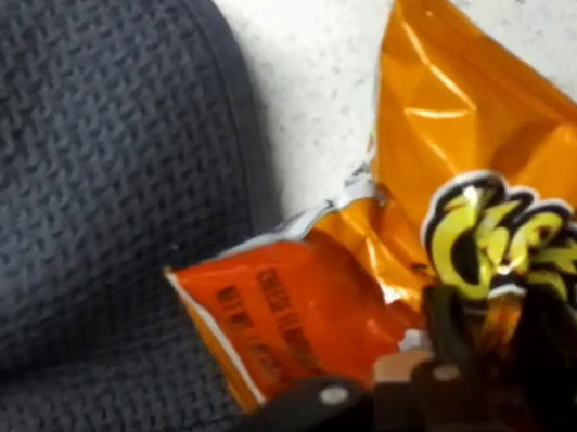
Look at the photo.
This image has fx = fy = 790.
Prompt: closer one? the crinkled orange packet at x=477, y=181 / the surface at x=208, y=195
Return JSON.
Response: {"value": "crinkled orange packet at x=477, y=181"}

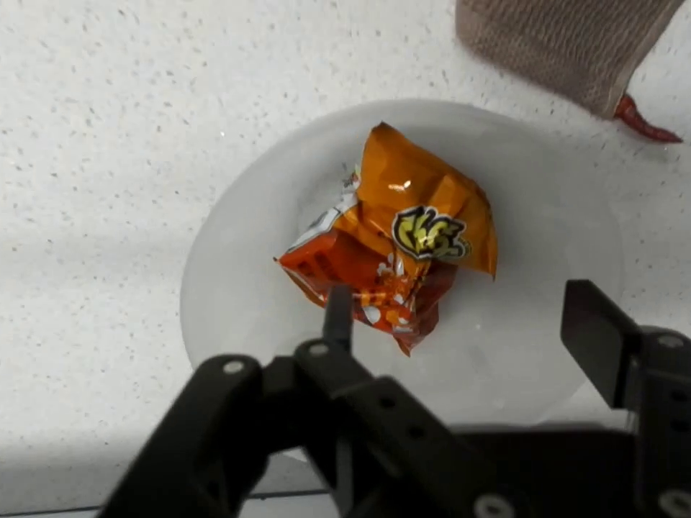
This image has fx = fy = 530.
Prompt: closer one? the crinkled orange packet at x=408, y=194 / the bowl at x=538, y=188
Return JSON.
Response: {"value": "crinkled orange packet"}

